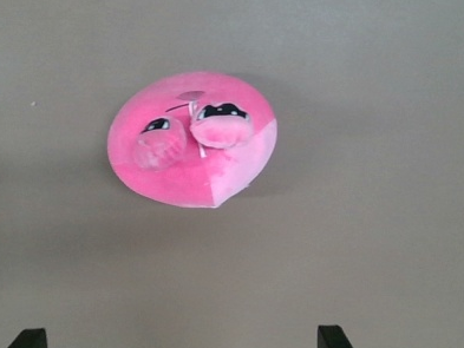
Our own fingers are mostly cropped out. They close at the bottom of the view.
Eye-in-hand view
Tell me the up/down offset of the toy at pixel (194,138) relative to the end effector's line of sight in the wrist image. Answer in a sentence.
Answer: For the arm to point straight at the toy at pixel (194,138), its up/down shift in the gripper's own frame is 5.7 cm up.
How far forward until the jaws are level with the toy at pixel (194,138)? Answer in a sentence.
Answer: The forward distance from the fingertips along the gripper's pointing direction to the toy at pixel (194,138) is 27.1 cm.
